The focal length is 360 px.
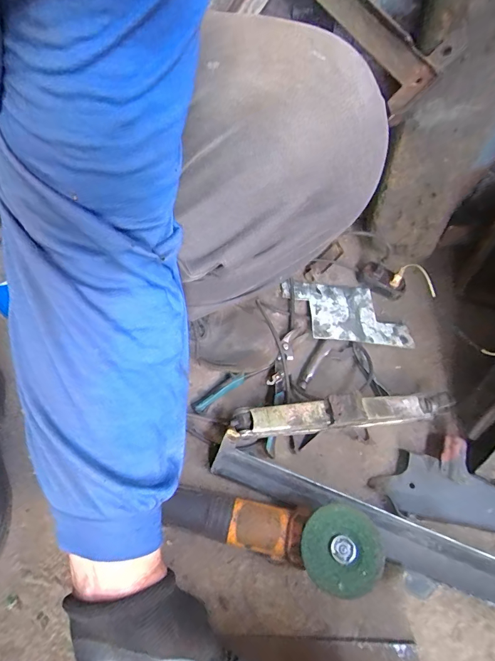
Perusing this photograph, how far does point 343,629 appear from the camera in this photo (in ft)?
1.56

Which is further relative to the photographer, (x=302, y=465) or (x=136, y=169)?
(x=302, y=465)

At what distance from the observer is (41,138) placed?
0.18m

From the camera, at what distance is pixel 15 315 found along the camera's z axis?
0.24m

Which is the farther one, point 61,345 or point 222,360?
point 222,360

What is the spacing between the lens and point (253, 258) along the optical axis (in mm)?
262

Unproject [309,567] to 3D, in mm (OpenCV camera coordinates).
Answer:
(74, 283, 430)

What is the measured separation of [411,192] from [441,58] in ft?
0.70

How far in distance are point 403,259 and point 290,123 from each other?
0.62 metres

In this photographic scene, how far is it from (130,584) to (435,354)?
63.3 centimetres

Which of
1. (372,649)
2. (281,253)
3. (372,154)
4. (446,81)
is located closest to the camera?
(372,154)

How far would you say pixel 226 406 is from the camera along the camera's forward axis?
0.60 metres

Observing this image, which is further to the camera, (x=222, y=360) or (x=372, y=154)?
(x=222, y=360)

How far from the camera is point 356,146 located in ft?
0.72

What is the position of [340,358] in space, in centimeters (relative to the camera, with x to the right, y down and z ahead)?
(17.4, 5.2, 67.4)

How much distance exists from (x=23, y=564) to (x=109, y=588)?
1.083 feet

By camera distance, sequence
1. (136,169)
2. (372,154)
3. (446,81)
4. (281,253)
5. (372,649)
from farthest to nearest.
(446,81) > (372,649) > (281,253) > (372,154) > (136,169)

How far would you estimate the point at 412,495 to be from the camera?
21.84 inches

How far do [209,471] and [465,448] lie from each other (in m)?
0.40

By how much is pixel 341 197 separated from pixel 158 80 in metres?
0.12

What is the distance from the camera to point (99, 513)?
247mm

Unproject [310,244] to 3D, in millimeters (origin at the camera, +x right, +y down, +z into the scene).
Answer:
(48, -65, 272)

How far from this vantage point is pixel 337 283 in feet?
2.44
